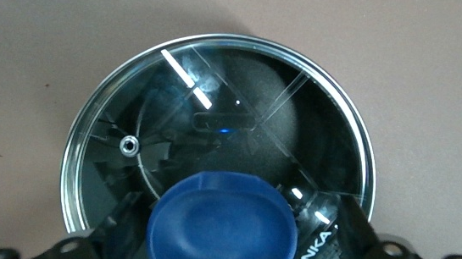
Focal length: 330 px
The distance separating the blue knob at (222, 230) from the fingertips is 2.7 centimetres.
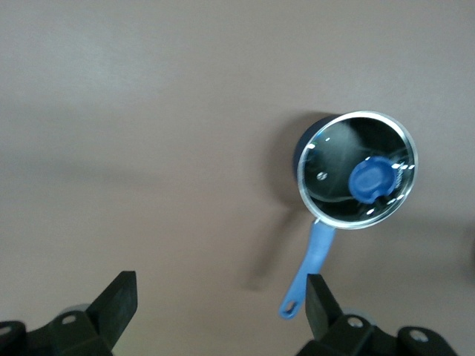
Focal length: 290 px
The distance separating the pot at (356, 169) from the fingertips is 26.9 centimetres.
